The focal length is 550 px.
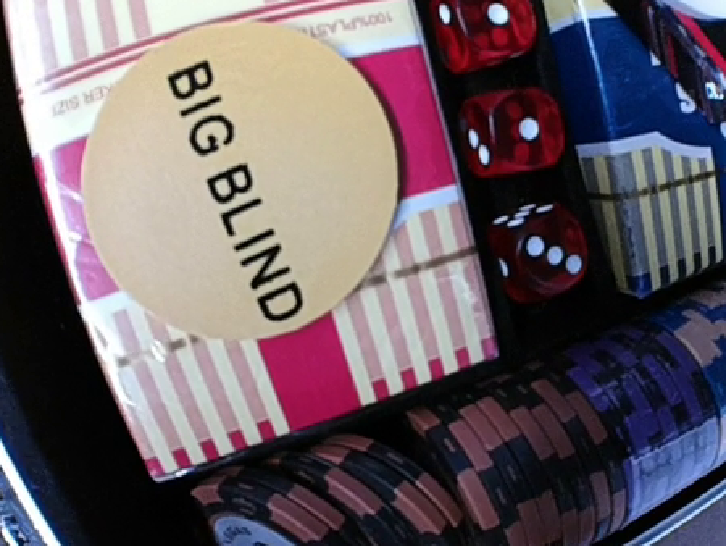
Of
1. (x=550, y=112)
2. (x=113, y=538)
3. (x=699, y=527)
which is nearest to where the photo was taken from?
(x=113, y=538)

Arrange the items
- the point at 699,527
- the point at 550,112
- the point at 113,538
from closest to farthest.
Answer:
1. the point at 113,538
2. the point at 550,112
3. the point at 699,527

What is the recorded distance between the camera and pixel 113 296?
7.8 centimetres

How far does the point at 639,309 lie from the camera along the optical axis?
0.351 feet

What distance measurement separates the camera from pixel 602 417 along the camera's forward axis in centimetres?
8.5

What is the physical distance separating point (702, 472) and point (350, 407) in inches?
2.80

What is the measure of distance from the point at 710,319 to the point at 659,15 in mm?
62

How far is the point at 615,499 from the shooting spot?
3.24 inches

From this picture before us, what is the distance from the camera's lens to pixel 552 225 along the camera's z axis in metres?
0.099

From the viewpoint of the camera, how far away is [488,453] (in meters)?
0.084

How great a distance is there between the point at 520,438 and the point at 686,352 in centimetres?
3.9

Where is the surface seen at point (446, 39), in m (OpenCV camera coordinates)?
(0.015, -0.044, 0.095)

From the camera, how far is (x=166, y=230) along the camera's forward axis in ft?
0.249

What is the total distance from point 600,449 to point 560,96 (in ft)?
0.226

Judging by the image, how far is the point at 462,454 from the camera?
8.4 cm

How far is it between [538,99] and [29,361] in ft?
0.311

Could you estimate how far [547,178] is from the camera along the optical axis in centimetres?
10.4

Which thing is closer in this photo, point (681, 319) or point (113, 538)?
point (113, 538)

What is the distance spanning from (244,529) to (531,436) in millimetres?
52

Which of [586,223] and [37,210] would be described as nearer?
[37,210]

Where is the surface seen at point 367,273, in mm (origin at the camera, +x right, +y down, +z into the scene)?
(1, 0, 86)

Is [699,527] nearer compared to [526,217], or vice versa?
[526,217]

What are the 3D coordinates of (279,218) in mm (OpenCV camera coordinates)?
(-12, -8, 79)
